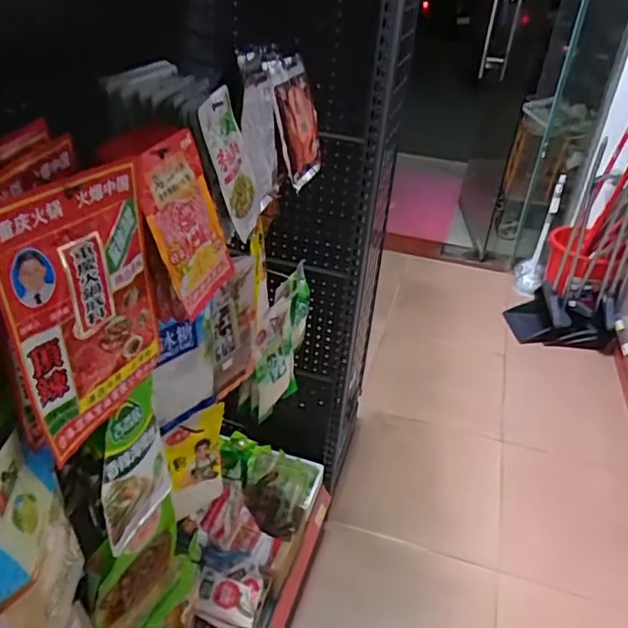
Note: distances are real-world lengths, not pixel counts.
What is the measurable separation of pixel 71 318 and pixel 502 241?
100.81 inches

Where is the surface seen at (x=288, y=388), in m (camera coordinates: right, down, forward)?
(-0.050, 0.142, 1.100)

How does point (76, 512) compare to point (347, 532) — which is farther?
point (347, 532)

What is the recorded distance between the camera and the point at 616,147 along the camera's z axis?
2.121m

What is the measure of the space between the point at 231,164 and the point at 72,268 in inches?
9.90

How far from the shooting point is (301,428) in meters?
1.489

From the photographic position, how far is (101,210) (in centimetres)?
45.9

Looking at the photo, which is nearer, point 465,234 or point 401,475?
point 401,475

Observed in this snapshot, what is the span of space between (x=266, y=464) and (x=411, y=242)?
1474 mm

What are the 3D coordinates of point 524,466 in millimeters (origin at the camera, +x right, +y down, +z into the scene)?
(631, 458, 1723)

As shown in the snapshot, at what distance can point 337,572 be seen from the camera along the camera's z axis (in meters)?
1.327

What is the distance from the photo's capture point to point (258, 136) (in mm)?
720

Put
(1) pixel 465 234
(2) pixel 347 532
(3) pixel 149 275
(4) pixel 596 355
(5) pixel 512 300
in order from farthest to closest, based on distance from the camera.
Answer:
(1) pixel 465 234, (5) pixel 512 300, (4) pixel 596 355, (2) pixel 347 532, (3) pixel 149 275

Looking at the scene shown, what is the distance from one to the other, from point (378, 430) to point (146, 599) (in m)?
1.145

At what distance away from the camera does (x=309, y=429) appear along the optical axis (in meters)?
1.490

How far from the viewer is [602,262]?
2109 millimetres

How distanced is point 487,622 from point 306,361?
74.1cm

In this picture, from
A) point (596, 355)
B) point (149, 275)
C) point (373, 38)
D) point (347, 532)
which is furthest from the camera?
point (596, 355)

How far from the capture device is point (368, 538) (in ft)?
4.839

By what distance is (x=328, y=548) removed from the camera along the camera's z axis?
1.381 meters

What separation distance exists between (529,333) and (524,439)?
0.522 m

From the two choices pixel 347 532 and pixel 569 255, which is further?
pixel 569 255

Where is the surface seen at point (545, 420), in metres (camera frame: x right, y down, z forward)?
(0.744, 0.342, 1.850)
